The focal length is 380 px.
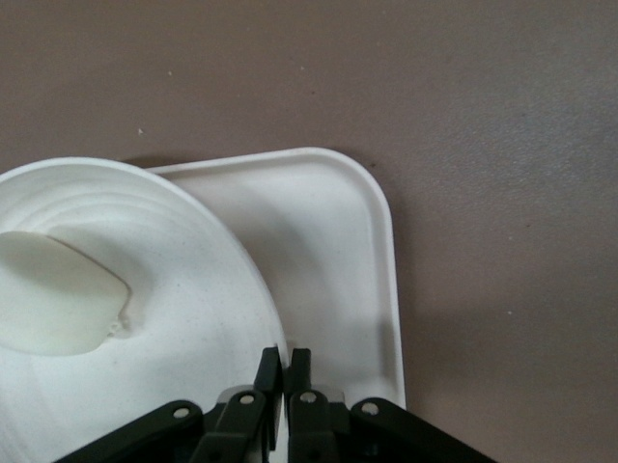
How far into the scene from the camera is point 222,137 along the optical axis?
0.561 ft

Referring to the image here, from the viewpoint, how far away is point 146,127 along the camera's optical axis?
0.582 ft

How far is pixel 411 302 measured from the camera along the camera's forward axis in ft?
0.53

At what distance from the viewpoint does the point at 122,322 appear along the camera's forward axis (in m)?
0.17

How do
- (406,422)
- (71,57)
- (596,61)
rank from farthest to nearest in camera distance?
(71,57) > (596,61) > (406,422)

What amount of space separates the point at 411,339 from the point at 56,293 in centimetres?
14.8

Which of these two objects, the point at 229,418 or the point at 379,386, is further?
the point at 379,386

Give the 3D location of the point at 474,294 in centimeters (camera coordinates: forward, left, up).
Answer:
(15.7, -6.9, -2.6)

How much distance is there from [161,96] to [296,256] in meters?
0.10

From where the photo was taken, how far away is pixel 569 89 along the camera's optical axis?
5.69 inches

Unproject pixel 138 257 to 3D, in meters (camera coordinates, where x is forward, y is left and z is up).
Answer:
(0.168, 0.078, -0.011)

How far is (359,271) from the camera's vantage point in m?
0.16

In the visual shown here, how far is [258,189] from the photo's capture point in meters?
0.16

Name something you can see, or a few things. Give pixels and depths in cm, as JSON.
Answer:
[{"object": "plate", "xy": [192, 290], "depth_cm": 16.7}, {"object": "tray", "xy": [337, 241], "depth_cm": 15.9}, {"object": "bun", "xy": [53, 294], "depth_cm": 14.7}]

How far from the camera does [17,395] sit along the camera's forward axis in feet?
0.60

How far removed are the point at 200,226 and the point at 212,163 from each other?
0.090 feet

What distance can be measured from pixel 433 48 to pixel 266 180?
0.09 m

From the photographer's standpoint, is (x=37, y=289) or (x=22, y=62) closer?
(x=37, y=289)
